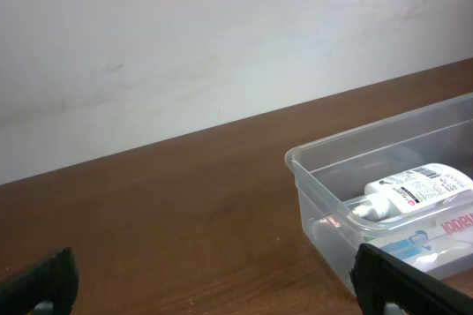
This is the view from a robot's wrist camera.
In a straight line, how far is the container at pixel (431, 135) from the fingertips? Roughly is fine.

369 millimetres.

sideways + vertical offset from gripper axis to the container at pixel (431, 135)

Right: 261 millimetres / down: 54 millimetres.

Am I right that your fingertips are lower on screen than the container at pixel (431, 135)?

Yes.

